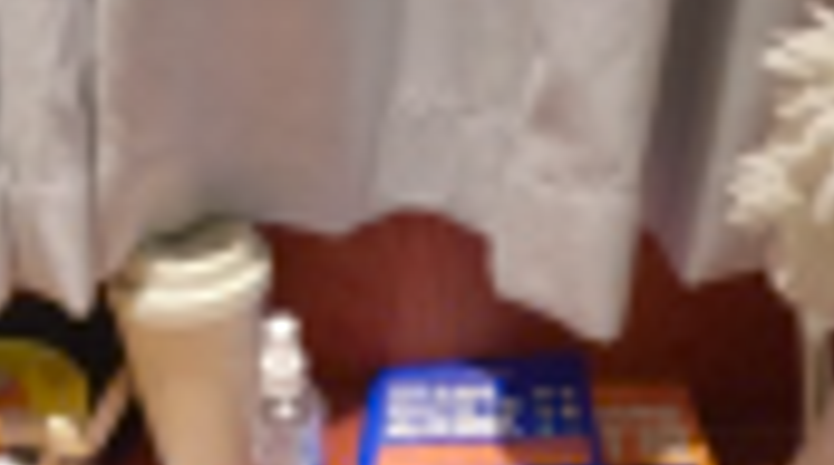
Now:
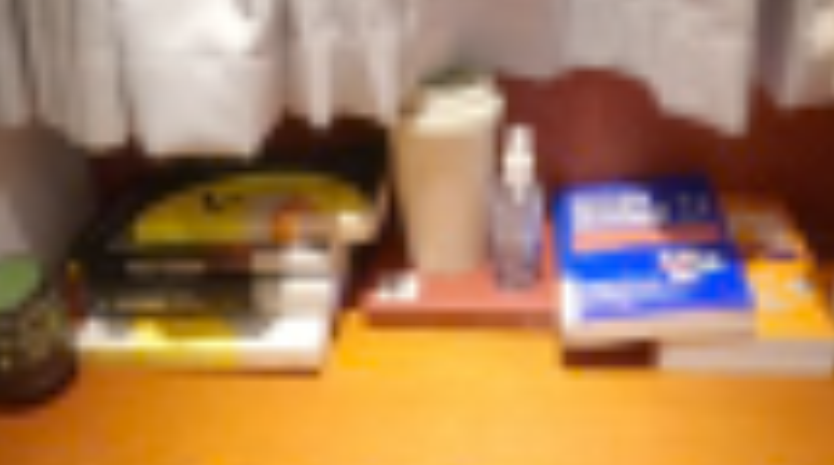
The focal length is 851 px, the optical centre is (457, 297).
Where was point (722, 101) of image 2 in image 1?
[582, 289]
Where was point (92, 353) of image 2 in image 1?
out of view
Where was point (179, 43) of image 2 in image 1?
out of view
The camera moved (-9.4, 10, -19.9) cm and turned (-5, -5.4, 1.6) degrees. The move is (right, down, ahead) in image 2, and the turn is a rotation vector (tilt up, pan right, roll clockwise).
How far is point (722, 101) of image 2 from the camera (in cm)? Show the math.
Match in image 1: (582, 289)
Lens distortion: too large to triangulate
Depth by eye ~ 56.8 cm
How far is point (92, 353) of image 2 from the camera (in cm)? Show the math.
Match in image 1: out of view, so can't triangulate
Depth by eye ~ 66.7 cm
